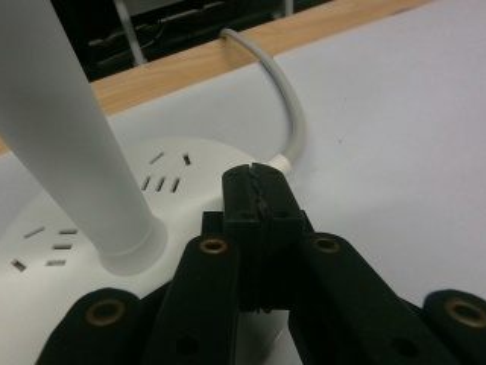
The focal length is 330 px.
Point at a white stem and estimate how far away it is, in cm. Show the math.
Location: (40, 114)
Opposite edges: (9, 145), (87, 79)
Span in the image = √((87 − 9)² + (145 − 79)²) = 102 px
Actual span ≈ 2.2 cm
Depth = focal length × actual span ÷ span in the image = 330 × 2.2 ÷ 102 = 7.1 cm
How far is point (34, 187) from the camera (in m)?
0.19
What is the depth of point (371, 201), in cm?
14.7
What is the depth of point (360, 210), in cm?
14.4
